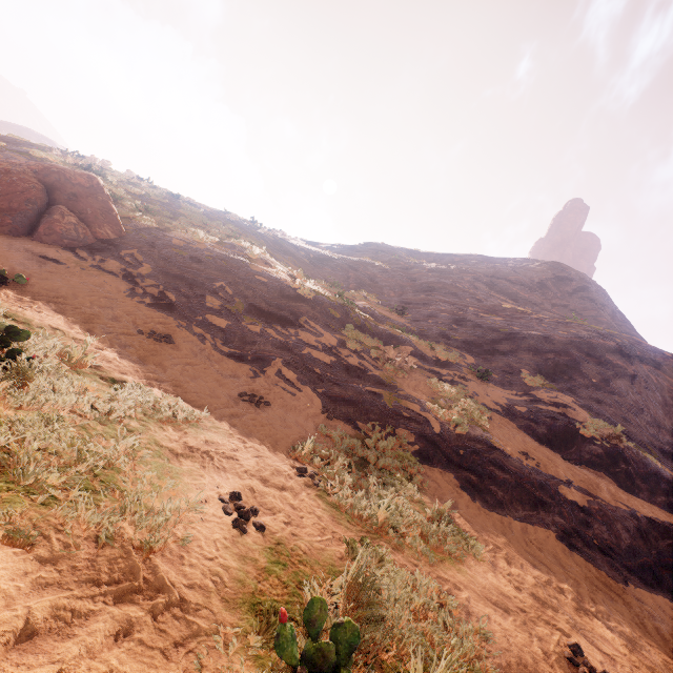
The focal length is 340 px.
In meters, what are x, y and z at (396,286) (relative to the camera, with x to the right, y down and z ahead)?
(4.45, -3.67, 24.75)

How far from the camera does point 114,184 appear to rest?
58.5 feet

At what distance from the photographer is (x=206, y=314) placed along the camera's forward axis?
944 cm

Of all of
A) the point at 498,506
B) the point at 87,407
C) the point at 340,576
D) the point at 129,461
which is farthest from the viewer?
the point at 498,506

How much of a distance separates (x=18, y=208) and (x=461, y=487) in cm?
1317

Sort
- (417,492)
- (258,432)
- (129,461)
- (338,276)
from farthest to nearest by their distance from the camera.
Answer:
1. (338,276)
2. (417,492)
3. (258,432)
4. (129,461)

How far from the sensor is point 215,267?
12117 mm

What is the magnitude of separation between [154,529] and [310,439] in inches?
133

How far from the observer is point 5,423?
271 cm

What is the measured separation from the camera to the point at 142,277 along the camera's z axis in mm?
9891

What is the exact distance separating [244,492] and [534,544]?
5.37 meters

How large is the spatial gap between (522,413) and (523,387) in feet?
8.99

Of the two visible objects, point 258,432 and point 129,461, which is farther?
point 258,432

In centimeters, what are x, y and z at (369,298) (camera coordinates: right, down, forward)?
(213, -247, 2167)

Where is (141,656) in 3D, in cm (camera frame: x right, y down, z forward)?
(-95, 155, 163)

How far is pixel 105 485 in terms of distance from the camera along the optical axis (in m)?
2.65

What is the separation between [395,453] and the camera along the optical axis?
22.3ft

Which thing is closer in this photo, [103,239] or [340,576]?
[340,576]

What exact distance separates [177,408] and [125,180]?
2262 cm

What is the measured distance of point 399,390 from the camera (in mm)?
9359

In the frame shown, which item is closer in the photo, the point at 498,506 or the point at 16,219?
the point at 498,506

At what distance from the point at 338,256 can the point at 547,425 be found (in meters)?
22.0

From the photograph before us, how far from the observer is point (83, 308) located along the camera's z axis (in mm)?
6973
